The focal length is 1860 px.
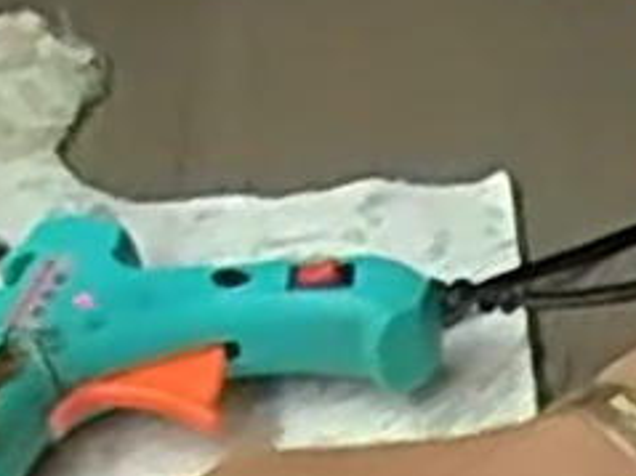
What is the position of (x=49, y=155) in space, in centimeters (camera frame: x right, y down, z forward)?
(-7.6, -2.3, 53.9)

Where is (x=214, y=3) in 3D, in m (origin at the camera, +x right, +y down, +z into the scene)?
(-0.036, -0.082, 0.666)

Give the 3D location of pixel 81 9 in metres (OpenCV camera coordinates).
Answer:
(-0.077, -0.075, 0.626)

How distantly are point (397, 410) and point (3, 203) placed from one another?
158 millimetres

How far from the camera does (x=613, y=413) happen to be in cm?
28.5

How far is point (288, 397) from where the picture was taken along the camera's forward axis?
42.8cm

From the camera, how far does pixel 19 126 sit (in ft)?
1.842

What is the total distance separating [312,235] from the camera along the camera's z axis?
50.1cm

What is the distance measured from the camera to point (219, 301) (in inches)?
16.50

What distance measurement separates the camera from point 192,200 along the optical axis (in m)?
0.511

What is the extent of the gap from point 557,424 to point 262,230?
0.226 m

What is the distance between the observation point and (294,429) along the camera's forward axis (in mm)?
426

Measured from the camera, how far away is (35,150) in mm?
558

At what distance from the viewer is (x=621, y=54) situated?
75.6 cm
